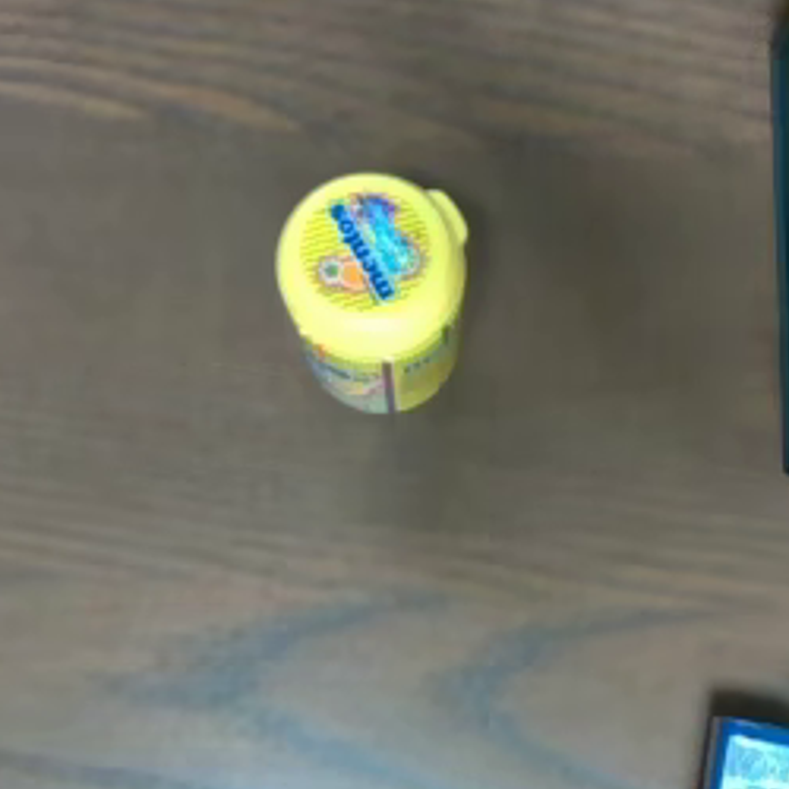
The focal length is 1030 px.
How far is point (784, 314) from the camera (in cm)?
40.3
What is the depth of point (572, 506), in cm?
38.8
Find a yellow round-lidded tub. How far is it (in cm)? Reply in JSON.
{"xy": [373, 263], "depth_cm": 30.0}
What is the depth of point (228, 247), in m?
0.395
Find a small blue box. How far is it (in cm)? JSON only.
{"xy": [765, 762], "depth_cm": 35.5}
